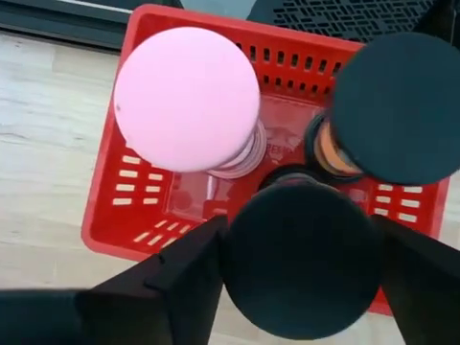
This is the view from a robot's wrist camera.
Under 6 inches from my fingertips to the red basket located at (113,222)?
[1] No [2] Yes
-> 2
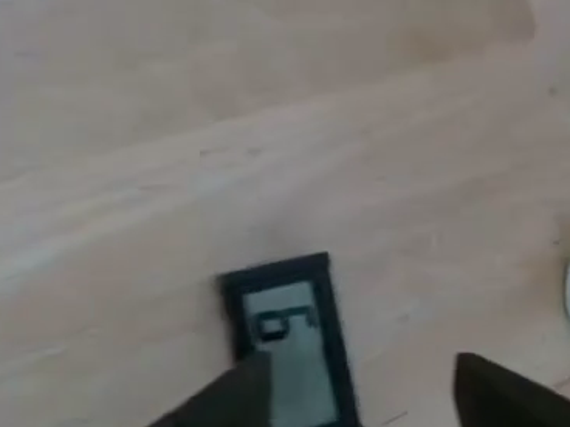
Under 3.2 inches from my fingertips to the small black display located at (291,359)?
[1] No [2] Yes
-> 2
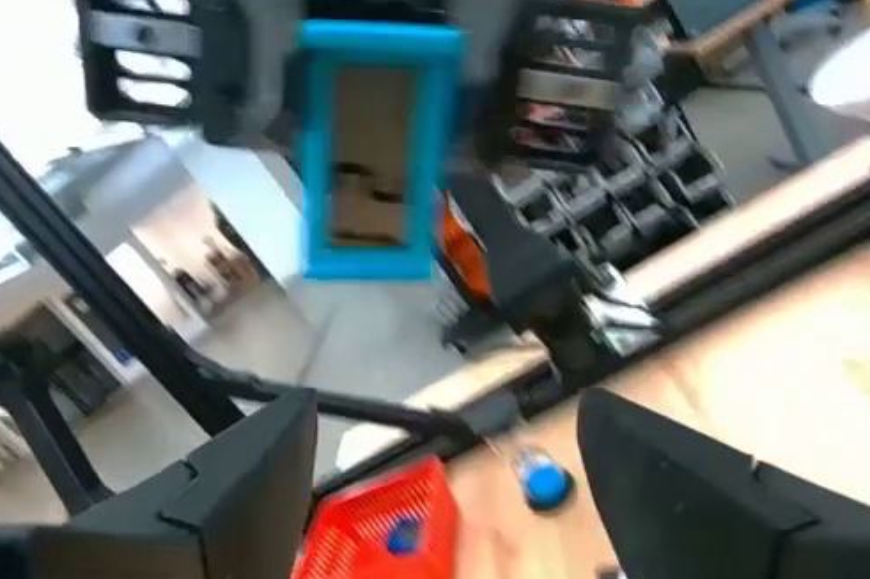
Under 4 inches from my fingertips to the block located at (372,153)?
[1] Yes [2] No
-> 1
